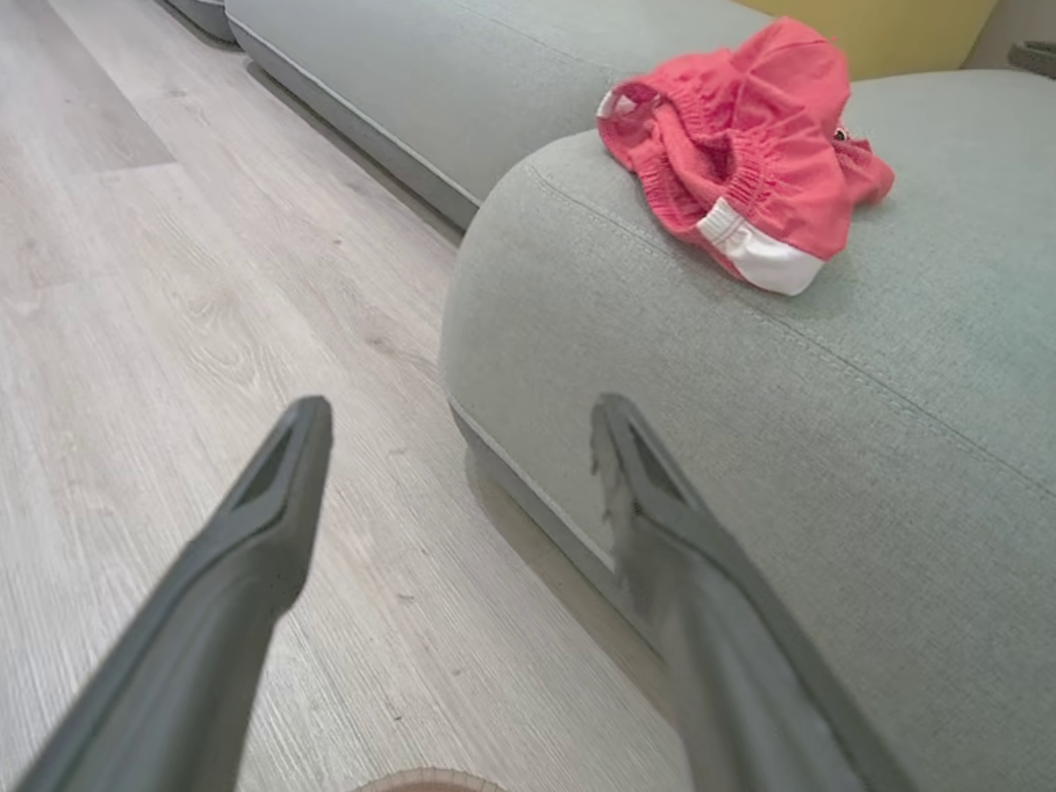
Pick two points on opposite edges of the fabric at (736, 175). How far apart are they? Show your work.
True span ≈ 12.4 cm
Endpoints: (654, 214), (840, 126)
Span in pixels = √((840 - 654)² + (214 - 126)²) = 206 px
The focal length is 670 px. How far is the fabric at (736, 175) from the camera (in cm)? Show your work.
Distance = focal length · true span / span in pixels = 670 · 12.4 / 206 = 40.3 cm
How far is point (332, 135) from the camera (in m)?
1.340
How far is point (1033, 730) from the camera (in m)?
0.298
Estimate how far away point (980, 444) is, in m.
0.320
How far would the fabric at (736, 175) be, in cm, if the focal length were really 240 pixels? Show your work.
Distance = focal length · true span / span in pixels = 240 · 12.4 / 206 = 14.4 cm
